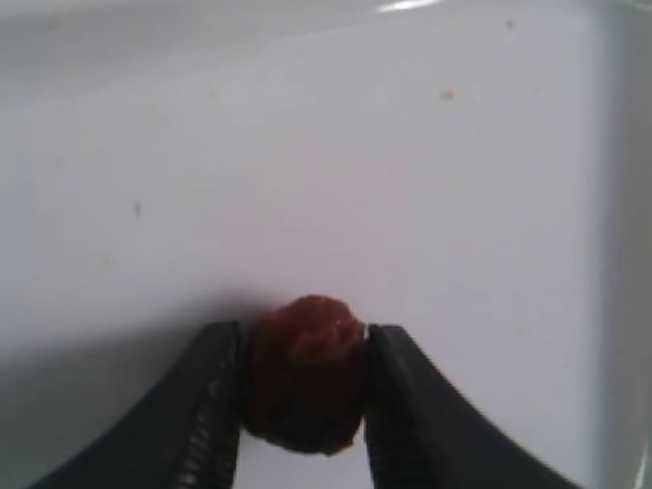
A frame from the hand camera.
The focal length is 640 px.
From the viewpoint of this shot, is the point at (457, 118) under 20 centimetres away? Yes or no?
yes
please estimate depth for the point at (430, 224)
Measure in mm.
131 millimetres
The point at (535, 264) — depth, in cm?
14.4 centimetres
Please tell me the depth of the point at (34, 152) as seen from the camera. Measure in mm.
102 millimetres
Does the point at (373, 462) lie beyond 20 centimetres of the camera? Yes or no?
no
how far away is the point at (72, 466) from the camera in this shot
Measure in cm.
7.3 centimetres
